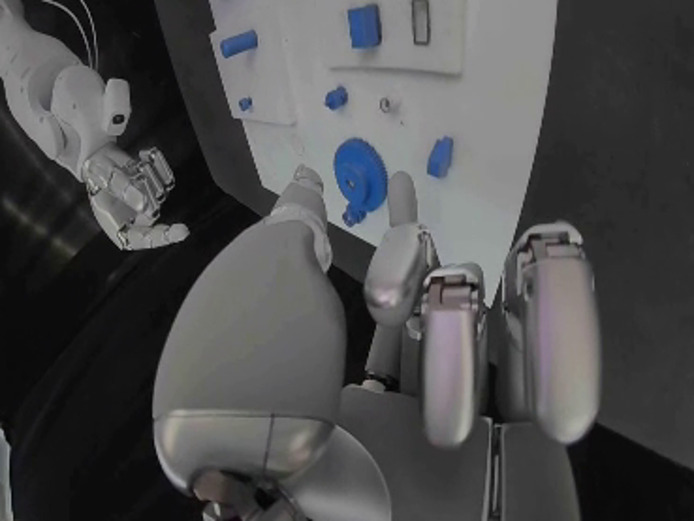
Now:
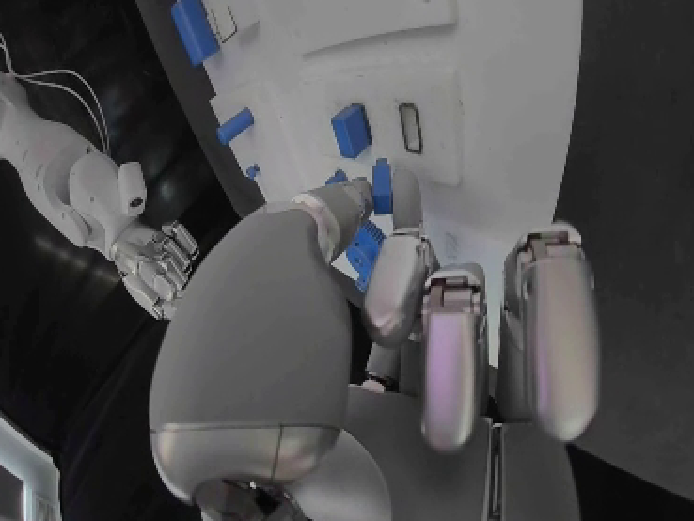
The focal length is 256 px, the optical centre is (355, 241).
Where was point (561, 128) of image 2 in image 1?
[549, 16]
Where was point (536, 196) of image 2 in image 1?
[531, 81]
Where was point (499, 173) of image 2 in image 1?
[498, 62]
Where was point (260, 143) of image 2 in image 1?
[259, 71]
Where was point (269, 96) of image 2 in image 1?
[278, 18]
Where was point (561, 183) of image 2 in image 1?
[552, 66]
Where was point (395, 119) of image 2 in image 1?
[407, 14]
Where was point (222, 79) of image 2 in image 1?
[228, 10]
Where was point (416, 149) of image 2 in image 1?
[424, 41]
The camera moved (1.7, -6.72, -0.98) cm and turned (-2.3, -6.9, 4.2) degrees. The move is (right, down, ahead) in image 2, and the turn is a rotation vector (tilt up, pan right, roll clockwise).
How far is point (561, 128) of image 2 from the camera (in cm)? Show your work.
Same point in image 1: (549, 16)
Lens distortion: too large to triangulate
Depth ≈ 8.3 cm
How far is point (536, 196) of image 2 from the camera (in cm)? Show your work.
Same point in image 1: (531, 81)
Lens distortion: too large to triangulate
Depth ≈ 10.8 cm
